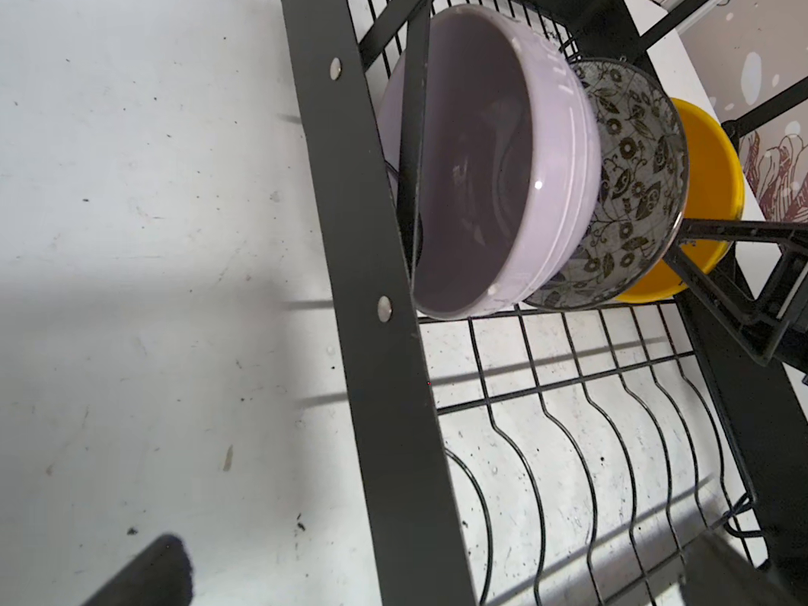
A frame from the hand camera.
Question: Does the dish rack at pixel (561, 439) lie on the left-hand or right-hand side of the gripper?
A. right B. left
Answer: A

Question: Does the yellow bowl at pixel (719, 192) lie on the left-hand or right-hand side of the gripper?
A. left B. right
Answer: B

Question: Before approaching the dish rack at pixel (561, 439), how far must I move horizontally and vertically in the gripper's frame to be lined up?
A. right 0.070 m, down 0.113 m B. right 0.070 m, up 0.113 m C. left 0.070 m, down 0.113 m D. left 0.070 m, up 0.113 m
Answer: A

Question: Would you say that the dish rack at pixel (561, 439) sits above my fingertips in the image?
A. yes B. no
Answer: A

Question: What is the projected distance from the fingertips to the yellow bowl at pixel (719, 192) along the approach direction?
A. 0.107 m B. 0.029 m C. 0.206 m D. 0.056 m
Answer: C

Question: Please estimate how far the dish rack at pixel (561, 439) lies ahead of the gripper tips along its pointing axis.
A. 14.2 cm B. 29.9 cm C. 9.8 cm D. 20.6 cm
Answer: A

